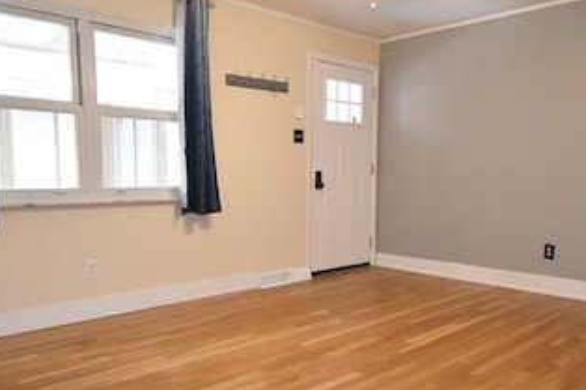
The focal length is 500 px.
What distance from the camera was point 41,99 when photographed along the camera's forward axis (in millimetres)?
3379

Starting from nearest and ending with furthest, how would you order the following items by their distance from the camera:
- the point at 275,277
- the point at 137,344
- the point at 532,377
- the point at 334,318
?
the point at 532,377, the point at 137,344, the point at 334,318, the point at 275,277

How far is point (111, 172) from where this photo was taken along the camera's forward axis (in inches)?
146

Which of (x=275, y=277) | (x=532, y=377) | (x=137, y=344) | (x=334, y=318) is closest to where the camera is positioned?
(x=532, y=377)

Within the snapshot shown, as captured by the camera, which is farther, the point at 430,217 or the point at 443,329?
the point at 430,217

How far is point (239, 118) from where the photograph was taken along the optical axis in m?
4.45

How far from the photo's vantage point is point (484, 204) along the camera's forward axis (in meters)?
4.82

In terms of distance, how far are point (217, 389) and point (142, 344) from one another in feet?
2.78

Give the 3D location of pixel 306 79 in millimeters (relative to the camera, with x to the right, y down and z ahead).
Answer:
(136, -1104, 4943)

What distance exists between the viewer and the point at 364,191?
559cm

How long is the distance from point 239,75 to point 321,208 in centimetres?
157

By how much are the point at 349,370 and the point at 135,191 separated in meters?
2.15

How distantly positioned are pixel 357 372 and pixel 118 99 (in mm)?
2586

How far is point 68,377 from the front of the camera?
2537mm

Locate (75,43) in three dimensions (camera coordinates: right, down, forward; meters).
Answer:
(-1.51, -1.03, 3.54)

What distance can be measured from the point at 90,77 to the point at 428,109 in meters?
3.28

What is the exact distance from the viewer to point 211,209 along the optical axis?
4018mm

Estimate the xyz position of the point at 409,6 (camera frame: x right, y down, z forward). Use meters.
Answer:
(1.01, -1.61, 4.45)

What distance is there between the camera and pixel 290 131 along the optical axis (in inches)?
190

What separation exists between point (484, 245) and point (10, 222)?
4013 millimetres

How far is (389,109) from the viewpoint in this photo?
18.3ft

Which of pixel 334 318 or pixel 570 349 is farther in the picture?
pixel 334 318

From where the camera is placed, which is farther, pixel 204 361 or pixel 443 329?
pixel 443 329
